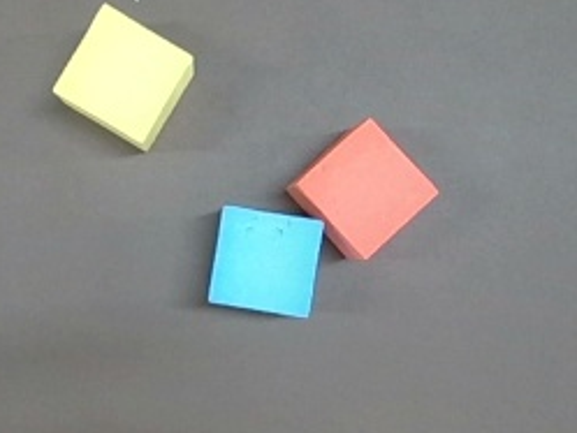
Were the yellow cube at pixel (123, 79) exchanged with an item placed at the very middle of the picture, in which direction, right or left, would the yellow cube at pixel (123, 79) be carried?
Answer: right
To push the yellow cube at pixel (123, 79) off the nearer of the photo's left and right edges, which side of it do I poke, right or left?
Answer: right
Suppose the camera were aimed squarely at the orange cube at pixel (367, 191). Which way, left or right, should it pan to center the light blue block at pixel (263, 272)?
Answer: left
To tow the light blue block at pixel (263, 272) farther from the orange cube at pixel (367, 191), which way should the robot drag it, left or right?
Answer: left
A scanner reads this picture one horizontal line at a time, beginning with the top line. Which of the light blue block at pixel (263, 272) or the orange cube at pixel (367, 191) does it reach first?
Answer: the orange cube
